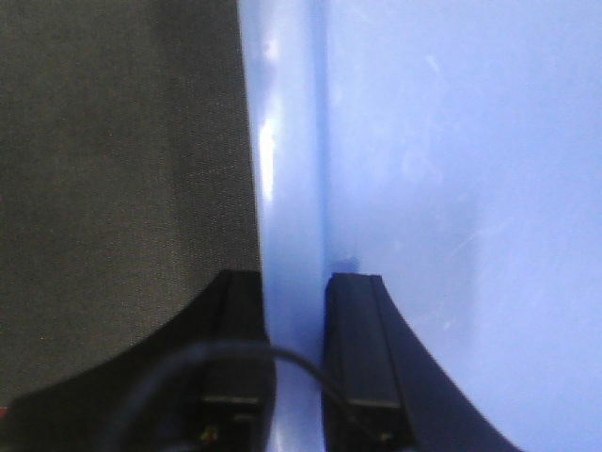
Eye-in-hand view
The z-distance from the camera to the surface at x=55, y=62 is 11 inches.
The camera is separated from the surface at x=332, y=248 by 6 inches.
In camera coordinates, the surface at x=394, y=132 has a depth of 5 inches.
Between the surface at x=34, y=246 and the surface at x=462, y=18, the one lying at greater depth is the surface at x=34, y=246.
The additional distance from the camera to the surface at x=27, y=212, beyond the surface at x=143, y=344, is 8 inches.
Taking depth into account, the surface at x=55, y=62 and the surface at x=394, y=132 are 9 inches apart.
